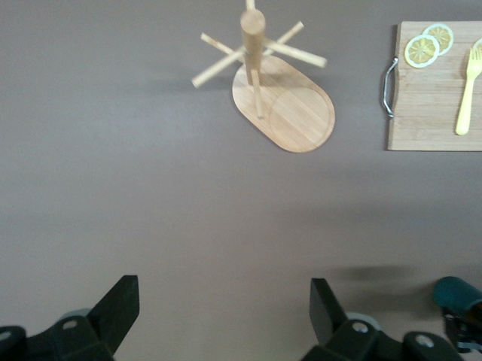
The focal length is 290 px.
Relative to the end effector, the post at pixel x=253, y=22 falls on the right.
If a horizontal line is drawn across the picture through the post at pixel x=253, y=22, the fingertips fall below it.
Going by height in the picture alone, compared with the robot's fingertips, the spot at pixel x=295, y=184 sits higher.
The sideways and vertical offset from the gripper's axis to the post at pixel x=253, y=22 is 2.0 cm to the right and 21.2 cm up.
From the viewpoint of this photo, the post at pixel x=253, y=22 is 28.9 cm away.
